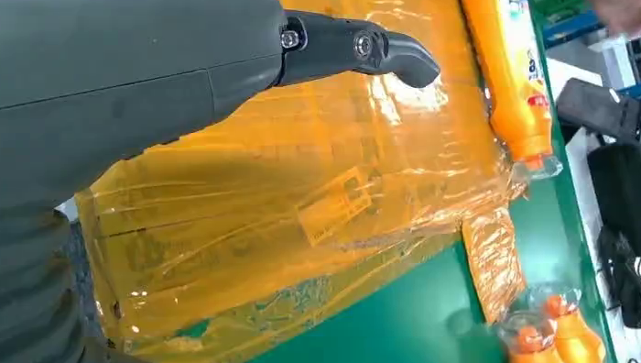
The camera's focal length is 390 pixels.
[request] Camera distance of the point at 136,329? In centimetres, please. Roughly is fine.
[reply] About 20 centimetres
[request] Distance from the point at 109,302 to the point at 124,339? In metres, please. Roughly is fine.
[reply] About 0.02 metres
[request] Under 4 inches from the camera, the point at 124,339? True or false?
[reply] False
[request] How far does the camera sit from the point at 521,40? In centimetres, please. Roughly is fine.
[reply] About 47 centimetres
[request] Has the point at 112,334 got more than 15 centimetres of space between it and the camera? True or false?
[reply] True
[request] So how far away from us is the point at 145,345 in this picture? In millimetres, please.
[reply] About 199 millimetres
